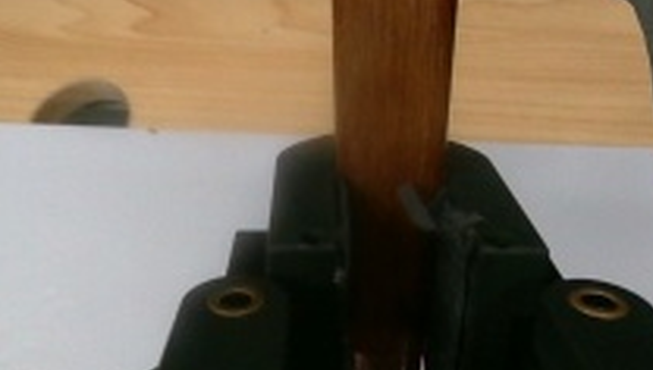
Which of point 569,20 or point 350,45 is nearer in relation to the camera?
point 350,45

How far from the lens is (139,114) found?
316 millimetres

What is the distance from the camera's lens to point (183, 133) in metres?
0.279

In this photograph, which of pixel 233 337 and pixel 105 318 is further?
pixel 105 318

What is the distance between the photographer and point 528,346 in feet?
0.254

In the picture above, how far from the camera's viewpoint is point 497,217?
0.268ft

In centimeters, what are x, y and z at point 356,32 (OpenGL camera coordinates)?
(0.3, 1.8, -7.8)

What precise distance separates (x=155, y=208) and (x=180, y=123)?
60mm

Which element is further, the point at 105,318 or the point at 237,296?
the point at 105,318

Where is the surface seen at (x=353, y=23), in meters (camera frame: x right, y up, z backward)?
(0.003, 0.019, -0.078)

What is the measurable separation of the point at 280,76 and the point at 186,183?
7.7 centimetres

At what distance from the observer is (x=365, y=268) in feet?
0.299

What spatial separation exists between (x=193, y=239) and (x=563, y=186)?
137 mm

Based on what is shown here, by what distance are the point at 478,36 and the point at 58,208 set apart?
197 millimetres

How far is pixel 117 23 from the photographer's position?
34.4 centimetres

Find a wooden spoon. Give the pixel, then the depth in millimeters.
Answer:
(397, 26), 77 millimeters

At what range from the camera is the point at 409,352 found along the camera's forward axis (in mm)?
96

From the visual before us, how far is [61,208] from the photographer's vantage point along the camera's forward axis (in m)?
0.268
